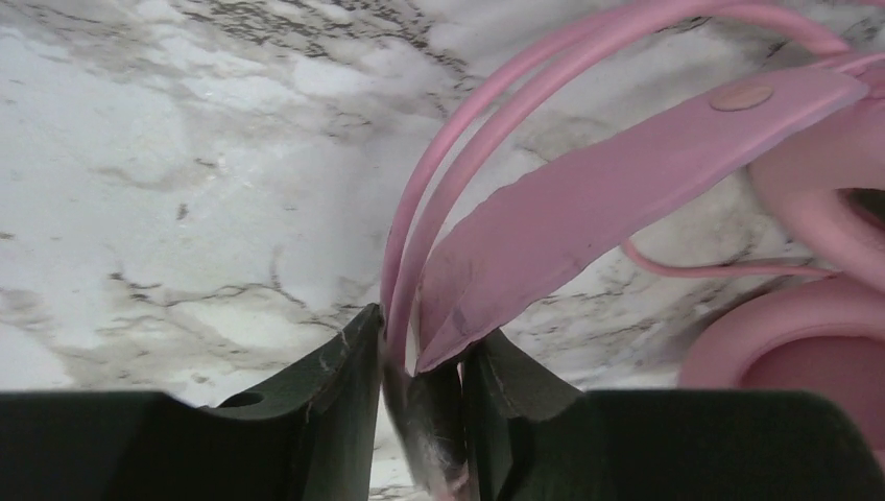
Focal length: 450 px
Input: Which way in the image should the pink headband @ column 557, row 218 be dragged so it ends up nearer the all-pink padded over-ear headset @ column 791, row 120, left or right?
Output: Right
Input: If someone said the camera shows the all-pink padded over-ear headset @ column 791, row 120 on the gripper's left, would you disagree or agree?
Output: Disagree
